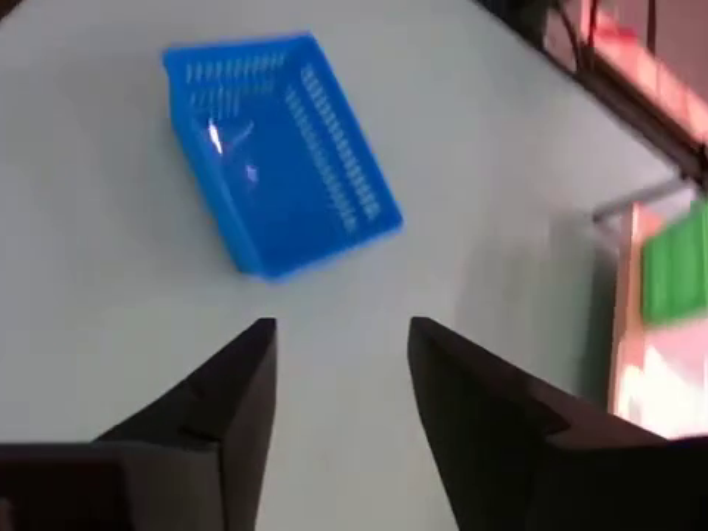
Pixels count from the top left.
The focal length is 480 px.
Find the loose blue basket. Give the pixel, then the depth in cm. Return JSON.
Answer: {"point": [280, 148], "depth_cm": 35.2}
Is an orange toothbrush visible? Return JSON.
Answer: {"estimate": false}
